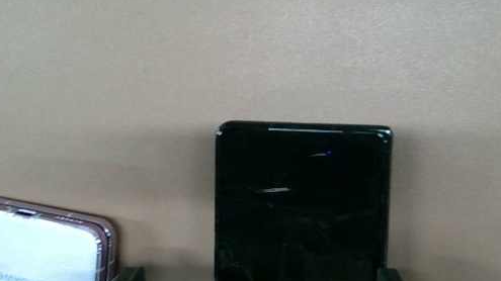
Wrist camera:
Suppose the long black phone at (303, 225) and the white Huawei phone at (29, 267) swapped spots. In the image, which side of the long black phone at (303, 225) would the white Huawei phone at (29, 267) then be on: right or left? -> Right.
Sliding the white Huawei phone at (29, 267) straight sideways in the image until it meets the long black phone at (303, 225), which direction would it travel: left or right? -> Right.
